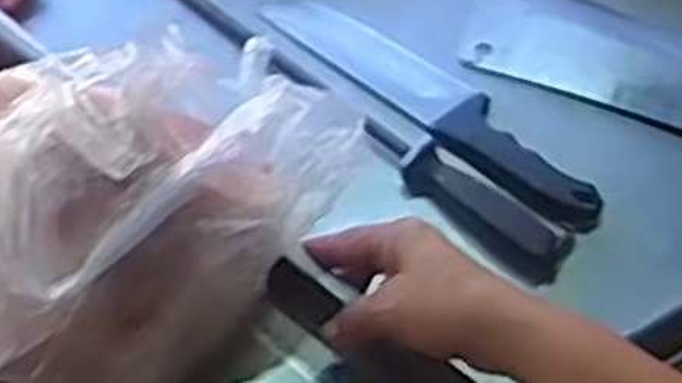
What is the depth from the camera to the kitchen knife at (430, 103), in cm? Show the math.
Edges: (274, 2), (596, 225)
True span parallel to the image plane ≈ 30.7 cm
Apparent span = √((596 - 274)² + (225 - 2)²) = 392 px
Focal length ≈ 1130 px
Depth = focal length × true span / apparent span = 1130 × 30.7 / 392 = 88.5 cm
